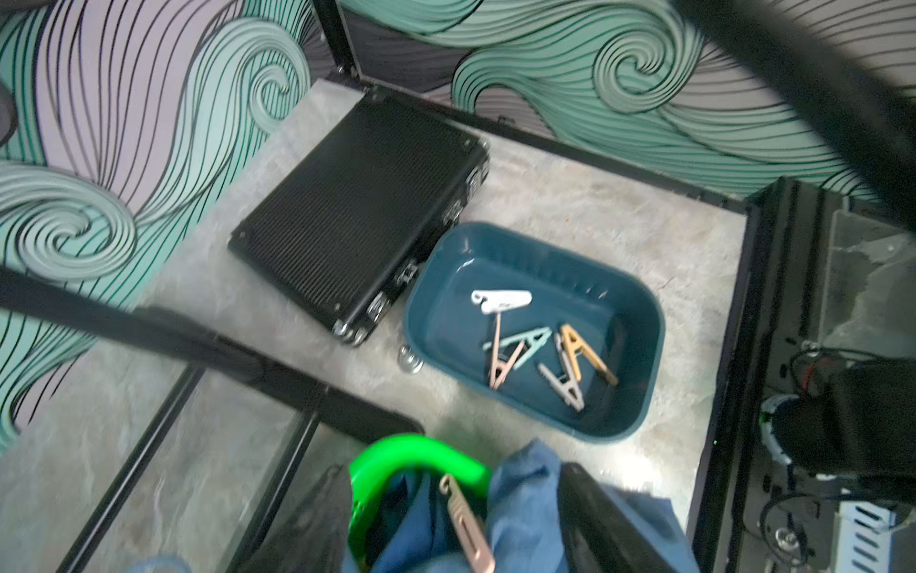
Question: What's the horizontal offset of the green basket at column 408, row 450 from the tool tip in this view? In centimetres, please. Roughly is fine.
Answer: left by 3

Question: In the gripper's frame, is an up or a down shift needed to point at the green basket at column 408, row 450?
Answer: down

